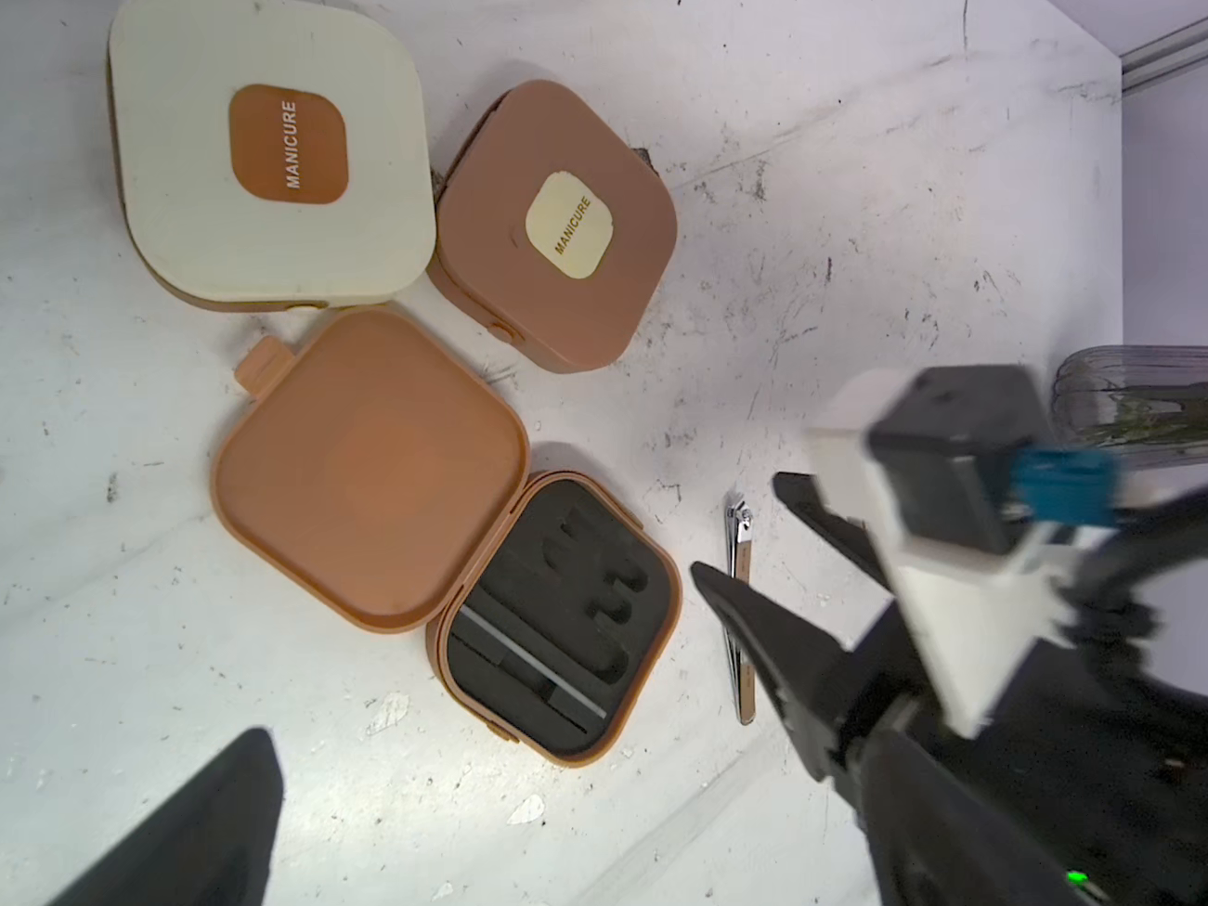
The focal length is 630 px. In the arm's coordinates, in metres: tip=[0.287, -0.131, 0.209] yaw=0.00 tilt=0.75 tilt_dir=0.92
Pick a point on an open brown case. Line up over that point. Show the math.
Open brown case: pixel (444, 539)
Spot straight below the gripper: (360, 591)
Error right in the image: about 0.034 m
Error up in the image: about 0.018 m
Image right, in the arm's axes = (cos(yaw), sin(yaw)) = (cos(0.00), sin(0.00)) = (1.000, 0.000)
Image up, in the arm's axes = (-sin(yaw), cos(yaw)) = (0.000, 1.000)
Move = error right * image right + error up * image up = 0.034 * (1.000, 0.000) + 0.018 * (0.000, 1.000) = (0.034, 0.018) m
Goal = tip + move = (0.287, -0.131) + (0.034, 0.018) = (0.321, -0.113) m
Length of the move = sqrt(0.034^2 + 0.018^2) = 0.038 m
Lined up before moving (within 0.02 m)? 0.038 >= 0.02, so no
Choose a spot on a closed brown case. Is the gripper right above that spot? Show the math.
Closed brown case: pixel (557, 224)
Spot straight below the gripper: (360, 591)
Error right in the image: about 0.078 m
Error up in the image: about 0.152 m
Image right, in the arm's axes = (cos(yaw), sin(yaw)) = (cos(0.00), sin(0.00)) = (1.000, 0.000)
Image up, in the arm's axes = (-sin(yaw), cos(yaw)) = (0.000, 1.000)
Move = error right * image right + error up * image up = 0.078 * (1.000, 0.000) + 0.152 * (0.000, 1.000) = (0.078, 0.152) m
Goal = tip + move = (0.287, -0.131) + (0.078, 0.152) = (0.365, 0.021) m
Length of the move = sqrt(0.078^2 + 0.152^2) = 0.171 m
Lined up (within 0.02 m)? 0.171 >= 0.02, so no
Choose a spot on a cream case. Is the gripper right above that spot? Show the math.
Cream case: pixel (272, 148)
Spot straight below the gripper: (360, 591)
Error right in the image: about -0.040 m
Error up in the image: about 0.156 m
Image right, in the arm's axes = (cos(yaw), sin(yaw)) = (cos(0.00), sin(0.00)) = (1.000, 0.000)
Image up, in the arm's axes = (-sin(yaw), cos(yaw)) = (0.000, 1.000)
Move = error right * image right + error up * image up = -0.040 * (1.000, 0.000) + 0.156 * (0.000, 1.000) = (-0.040, 0.156) m
Goal = tip + move = (0.287, -0.131) + (-0.040, 0.156) = (0.247, 0.025) m
Length of the move = sqrt((-0.040)^2 + 0.156^2) = 0.161 m
Lined up (within 0.02 m)? 0.161 >= 0.02, so no
